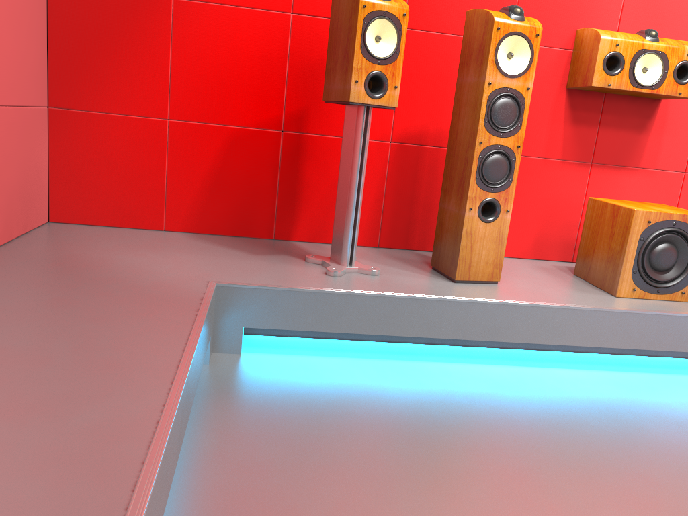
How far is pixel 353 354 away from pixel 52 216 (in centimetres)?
151

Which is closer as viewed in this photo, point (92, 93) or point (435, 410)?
point (435, 410)

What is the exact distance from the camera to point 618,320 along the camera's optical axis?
222cm

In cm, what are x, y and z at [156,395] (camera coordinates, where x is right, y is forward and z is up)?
(-38, 120, -28)

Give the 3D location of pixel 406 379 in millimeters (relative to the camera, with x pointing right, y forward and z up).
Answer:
(212, 2011, -412)

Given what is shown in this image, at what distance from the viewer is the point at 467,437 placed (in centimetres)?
167

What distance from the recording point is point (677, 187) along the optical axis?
117 inches

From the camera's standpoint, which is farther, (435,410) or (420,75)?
(420,75)

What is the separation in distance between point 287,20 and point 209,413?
1.73 metres

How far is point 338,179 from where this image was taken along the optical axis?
2.35m

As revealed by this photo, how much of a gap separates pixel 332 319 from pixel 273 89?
1.14 meters

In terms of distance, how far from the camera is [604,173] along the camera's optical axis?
115 inches

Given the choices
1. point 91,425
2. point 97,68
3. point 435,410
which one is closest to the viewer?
point 91,425

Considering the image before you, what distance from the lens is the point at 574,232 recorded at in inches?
117

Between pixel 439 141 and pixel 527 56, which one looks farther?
pixel 439 141

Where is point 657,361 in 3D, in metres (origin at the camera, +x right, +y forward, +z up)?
(1.29, 2.45, -0.42)

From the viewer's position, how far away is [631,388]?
2.14 m

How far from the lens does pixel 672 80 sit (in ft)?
8.55

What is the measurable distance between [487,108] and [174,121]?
52.8 inches

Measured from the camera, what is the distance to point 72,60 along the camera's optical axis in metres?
2.51

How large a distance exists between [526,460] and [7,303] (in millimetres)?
1462

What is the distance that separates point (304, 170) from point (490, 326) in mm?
1123

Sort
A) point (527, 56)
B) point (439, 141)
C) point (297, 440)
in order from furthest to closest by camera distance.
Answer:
point (439, 141)
point (527, 56)
point (297, 440)
